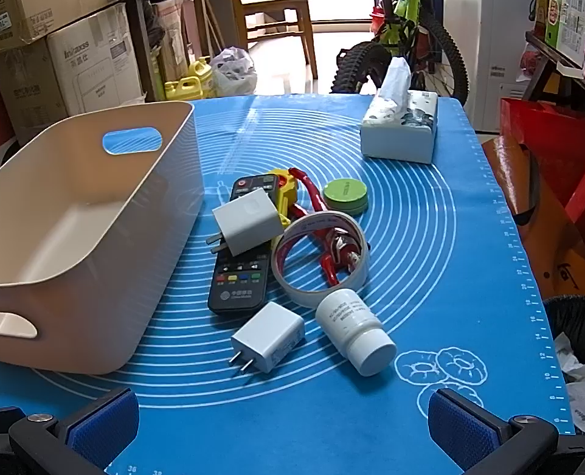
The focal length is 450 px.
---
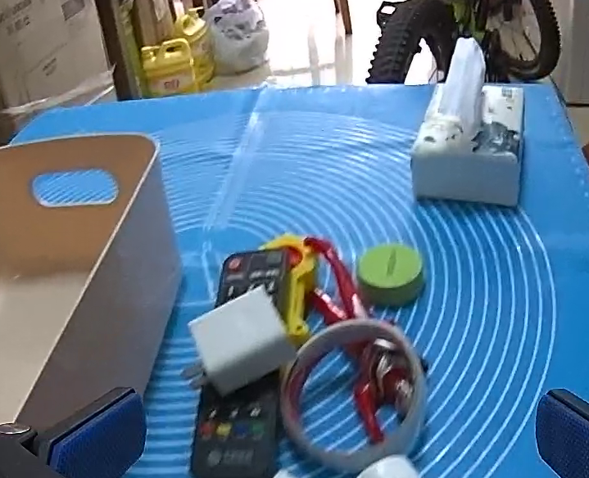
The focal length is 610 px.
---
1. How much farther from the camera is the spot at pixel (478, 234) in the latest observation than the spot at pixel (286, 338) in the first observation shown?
14.7 cm
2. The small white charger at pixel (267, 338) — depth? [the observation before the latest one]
32.9 cm
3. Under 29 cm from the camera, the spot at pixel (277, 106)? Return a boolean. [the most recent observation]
false
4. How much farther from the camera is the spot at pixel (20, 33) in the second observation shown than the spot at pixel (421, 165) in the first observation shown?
54.8 cm
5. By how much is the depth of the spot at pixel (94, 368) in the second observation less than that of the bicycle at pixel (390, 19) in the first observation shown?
78.4 cm
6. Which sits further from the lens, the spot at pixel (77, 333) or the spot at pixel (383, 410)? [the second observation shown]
the spot at pixel (383, 410)
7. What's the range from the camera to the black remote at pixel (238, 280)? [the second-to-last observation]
38.1 cm
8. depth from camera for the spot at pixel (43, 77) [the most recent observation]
119.4 cm
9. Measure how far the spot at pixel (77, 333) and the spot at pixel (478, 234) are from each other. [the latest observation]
32.0 cm
